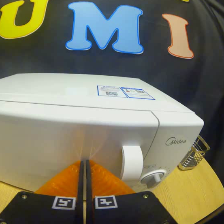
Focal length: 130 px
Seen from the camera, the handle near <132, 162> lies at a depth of 12.1 cm.
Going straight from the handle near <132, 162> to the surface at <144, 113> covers 6.0 cm.
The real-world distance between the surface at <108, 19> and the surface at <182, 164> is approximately 68.7 cm.
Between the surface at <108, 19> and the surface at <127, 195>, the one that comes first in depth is the surface at <127, 195>.
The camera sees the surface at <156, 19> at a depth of 45.3 cm.
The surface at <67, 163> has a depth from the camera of 14.0 cm.
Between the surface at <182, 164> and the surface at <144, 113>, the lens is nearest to the surface at <144, 113>.
